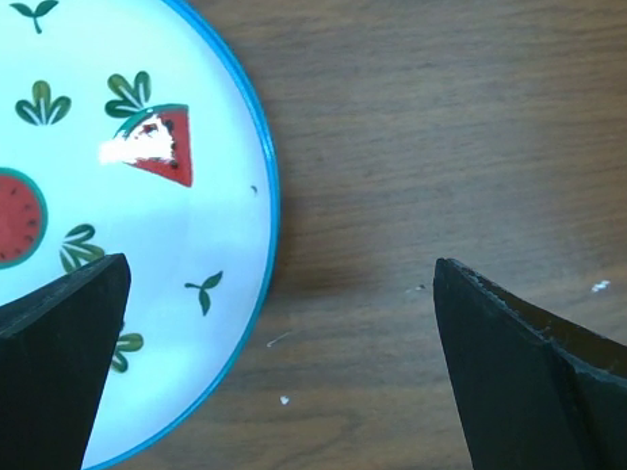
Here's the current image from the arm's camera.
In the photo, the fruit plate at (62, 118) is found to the left of the gripper.
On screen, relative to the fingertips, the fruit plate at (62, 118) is higher.
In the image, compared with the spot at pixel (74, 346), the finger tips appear higher.
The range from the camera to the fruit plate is 8.3 inches.
